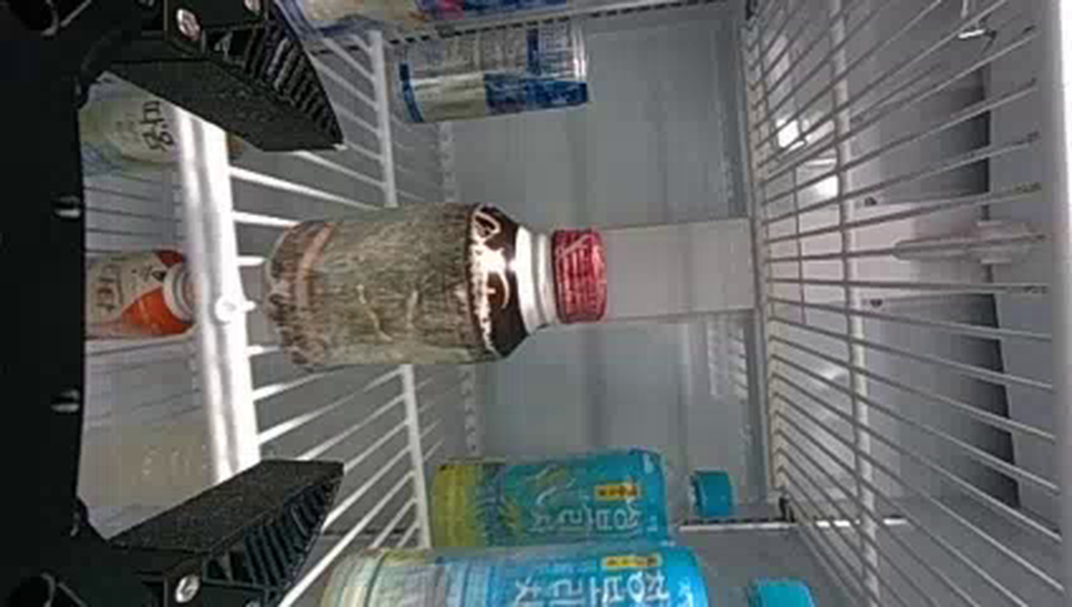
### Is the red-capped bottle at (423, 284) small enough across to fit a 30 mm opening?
no

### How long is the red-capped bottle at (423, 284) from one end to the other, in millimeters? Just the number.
129

